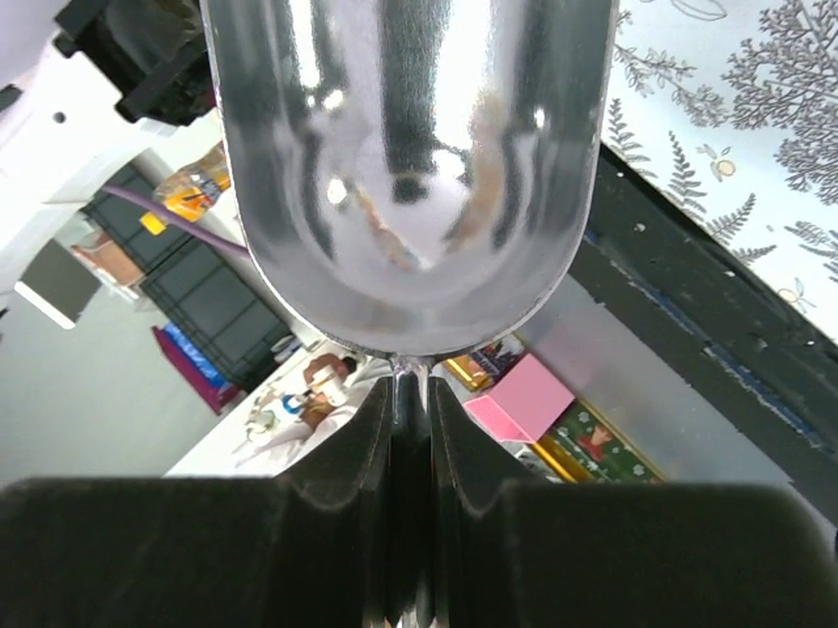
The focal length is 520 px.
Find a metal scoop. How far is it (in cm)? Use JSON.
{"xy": [411, 138], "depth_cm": 8.1}
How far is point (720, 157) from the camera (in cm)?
21.3
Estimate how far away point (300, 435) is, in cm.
107.9
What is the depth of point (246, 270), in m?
2.278
